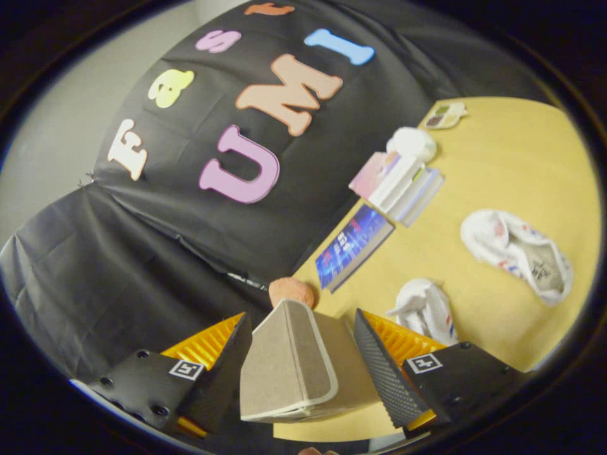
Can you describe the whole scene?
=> A gripper with black and yellow jaws is over a yellow surface that holds a pair of white shoes, a book with a shiny blue cover and a few other small items. Behind it hangs a black cloth with colorful letters spelling "Fast UMI".
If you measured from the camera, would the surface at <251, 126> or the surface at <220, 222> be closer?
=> surface at <251, 126>
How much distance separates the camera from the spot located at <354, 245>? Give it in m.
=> 0.566
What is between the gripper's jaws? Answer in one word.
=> Box
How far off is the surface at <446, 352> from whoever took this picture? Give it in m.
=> 0.062
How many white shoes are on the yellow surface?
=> There are two white shoes on the yellow surface.
